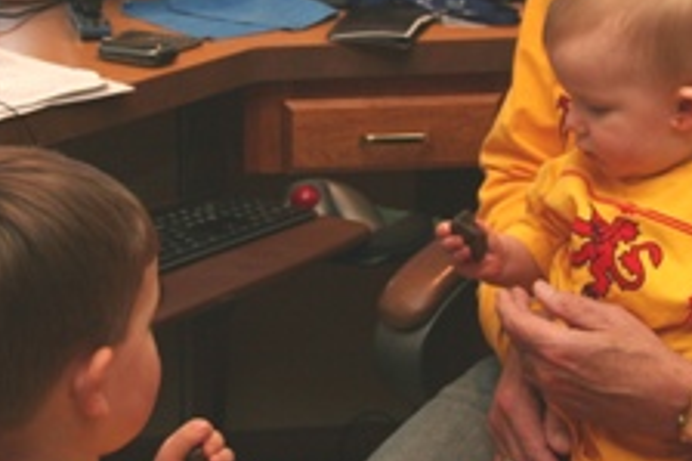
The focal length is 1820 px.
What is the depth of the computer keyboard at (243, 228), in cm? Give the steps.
Edges: (160, 267), (313, 212)
Real size ≈ 17.0 cm
Size in the image = √((313 - 160)² + (267 - 212)²) = 163 px
Depth = focal length × real size / size in the image = 1820 × 17.0 / 163 = 189.8 cm
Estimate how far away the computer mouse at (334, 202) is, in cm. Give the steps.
Edges: (286, 193), (382, 221)
Real size ≈ 10.9 cm
Size in the image = √((382 - 286)² + (221 - 193)²) = 100 px
Depth = focal length × real size / size in the image = 1820 × 10.9 / 100 = 198.4 cm
